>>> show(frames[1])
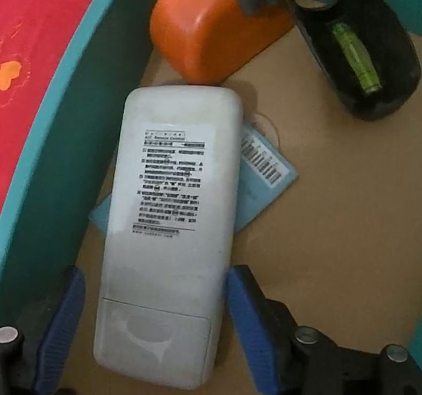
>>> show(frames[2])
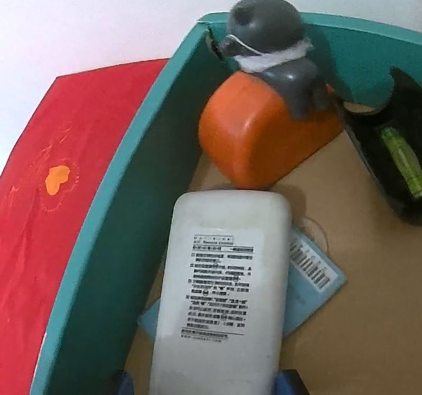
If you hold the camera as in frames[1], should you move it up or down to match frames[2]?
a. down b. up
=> b
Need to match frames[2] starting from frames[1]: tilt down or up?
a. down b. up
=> b
